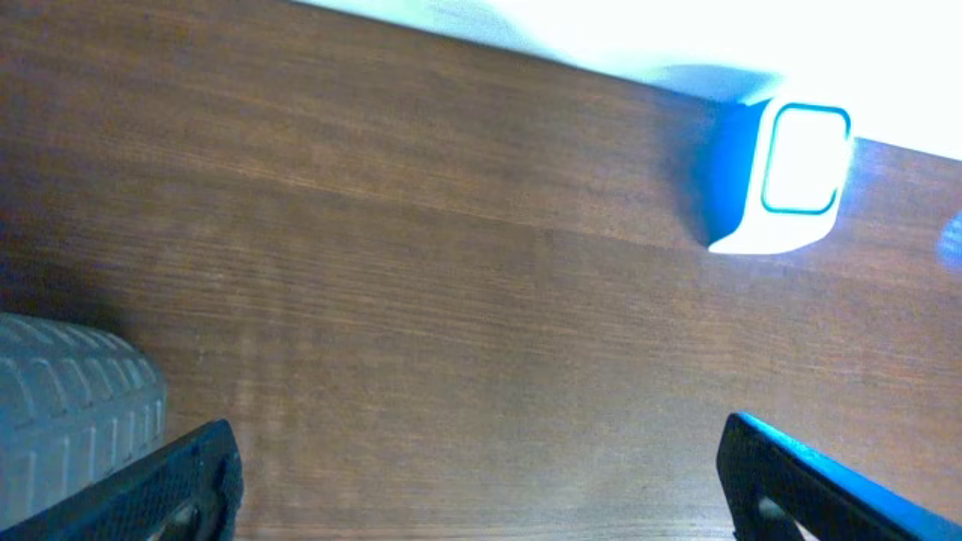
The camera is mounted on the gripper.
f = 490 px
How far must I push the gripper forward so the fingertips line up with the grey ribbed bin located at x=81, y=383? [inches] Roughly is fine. Approx. 4 inches.
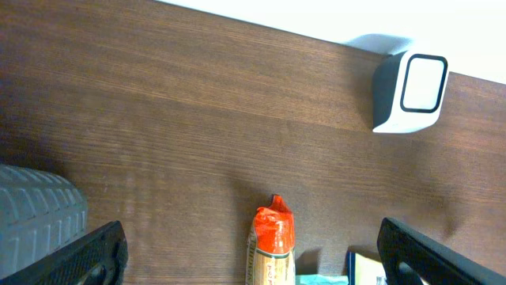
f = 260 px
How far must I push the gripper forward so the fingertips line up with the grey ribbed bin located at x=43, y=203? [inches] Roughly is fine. Approx. 4 inches.
